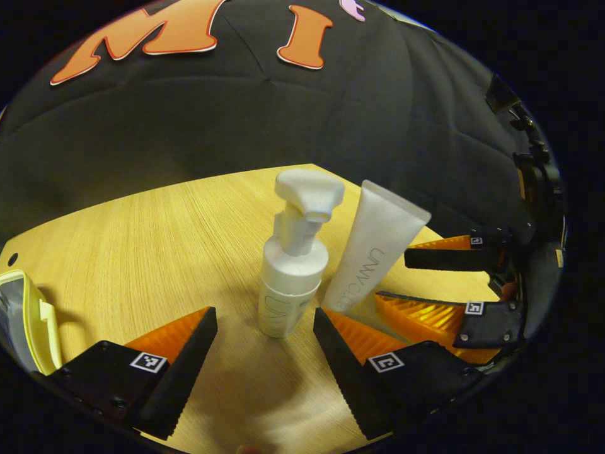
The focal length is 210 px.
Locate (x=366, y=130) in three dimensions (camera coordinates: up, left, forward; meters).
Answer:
(0.451, -0.288, 0.724)

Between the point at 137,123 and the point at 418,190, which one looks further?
the point at 418,190

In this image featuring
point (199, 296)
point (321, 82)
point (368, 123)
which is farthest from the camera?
point (368, 123)

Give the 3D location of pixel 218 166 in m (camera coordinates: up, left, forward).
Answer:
(0.189, 0.222, 0.485)

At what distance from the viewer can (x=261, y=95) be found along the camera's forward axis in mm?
414

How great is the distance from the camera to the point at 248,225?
0.353 m

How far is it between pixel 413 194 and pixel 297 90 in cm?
73.4

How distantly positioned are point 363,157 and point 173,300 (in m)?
0.890

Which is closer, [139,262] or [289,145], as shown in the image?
[139,262]

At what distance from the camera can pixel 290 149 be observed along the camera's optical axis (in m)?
0.613

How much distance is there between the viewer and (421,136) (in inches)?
28.87

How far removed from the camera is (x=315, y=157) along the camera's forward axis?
2.351 feet

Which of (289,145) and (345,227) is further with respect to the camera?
(289,145)

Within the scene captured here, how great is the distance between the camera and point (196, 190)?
42.3 centimetres

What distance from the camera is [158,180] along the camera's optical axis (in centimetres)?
38.9

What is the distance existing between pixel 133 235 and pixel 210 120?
1.140 feet

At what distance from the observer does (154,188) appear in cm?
39.6

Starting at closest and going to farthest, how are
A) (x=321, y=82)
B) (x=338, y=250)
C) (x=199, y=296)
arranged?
(x=199, y=296) < (x=338, y=250) < (x=321, y=82)

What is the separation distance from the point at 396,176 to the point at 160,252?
3.336 feet

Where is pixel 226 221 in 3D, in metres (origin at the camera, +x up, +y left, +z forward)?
(0.012, 0.141, 0.352)

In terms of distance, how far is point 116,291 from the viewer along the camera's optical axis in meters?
0.172

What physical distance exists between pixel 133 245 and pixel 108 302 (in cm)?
13.1

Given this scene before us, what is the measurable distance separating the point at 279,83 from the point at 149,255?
0.569 meters
